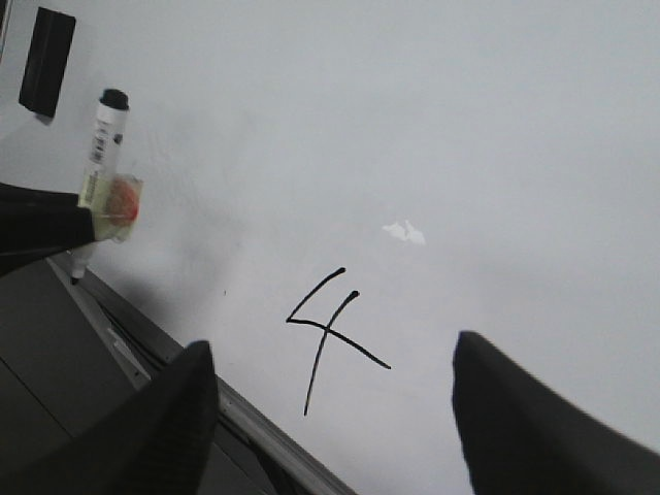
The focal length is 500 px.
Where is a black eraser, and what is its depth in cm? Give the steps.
Pixel: (46, 62)
Edge pixels: (27, 58), (65, 67)
Apparent span = √((65 - 27)² + (67 - 58)²) = 39 px
Physical span ≈ 4.4 cm
Depth = focal length × physical span / apparent span = 500 × 4.4 / 39 = 56.4 cm
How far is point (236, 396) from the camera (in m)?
0.386
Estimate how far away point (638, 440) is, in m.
0.217
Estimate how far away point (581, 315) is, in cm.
23.5
